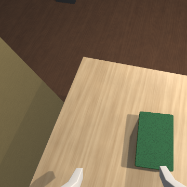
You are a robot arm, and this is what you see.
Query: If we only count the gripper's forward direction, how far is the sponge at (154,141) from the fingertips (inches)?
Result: ~6.2in
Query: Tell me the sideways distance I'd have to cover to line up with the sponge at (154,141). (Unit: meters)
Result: 0.070m to the right
